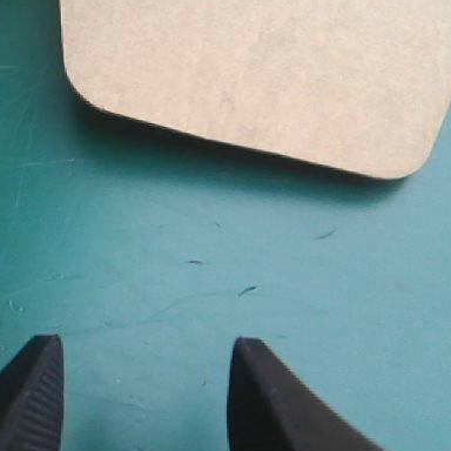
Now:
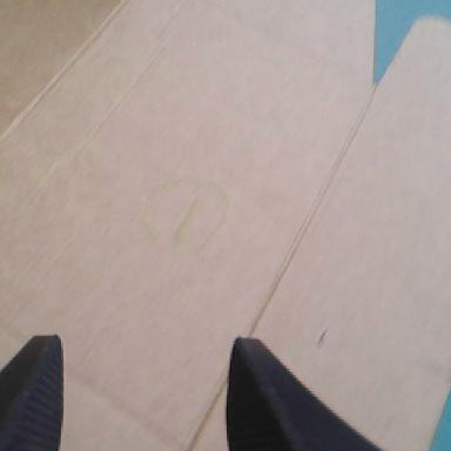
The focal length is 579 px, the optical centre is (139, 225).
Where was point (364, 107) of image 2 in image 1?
out of view
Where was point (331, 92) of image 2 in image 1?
out of view
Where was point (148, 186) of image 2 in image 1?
out of view
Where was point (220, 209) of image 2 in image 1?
out of view
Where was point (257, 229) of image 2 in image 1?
out of view
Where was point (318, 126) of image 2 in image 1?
out of view
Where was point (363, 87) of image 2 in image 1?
out of view
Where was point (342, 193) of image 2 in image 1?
out of view
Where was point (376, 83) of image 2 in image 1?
out of view
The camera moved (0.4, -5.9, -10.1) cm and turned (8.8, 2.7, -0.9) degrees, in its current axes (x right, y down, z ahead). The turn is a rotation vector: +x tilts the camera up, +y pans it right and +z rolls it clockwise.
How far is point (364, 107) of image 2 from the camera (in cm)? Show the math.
Same point in image 1: out of view, so can't triangulate
Estimated depth ≈ 35.4 cm
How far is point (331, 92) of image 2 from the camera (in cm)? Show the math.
Same point in image 1: out of view, so can't triangulate
Estimated depth ≈ 35.6 cm
